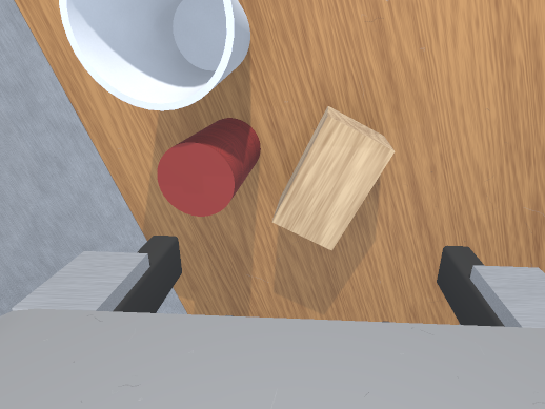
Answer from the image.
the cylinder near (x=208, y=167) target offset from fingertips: 50 mm left, 24 mm up, 44 mm forward.
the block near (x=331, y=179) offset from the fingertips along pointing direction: 73 mm.
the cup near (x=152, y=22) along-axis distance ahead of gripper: 90 mm.
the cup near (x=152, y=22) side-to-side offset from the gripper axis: 87 mm left.
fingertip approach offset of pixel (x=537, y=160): 108 mm.
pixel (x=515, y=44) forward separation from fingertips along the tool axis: 107 mm.
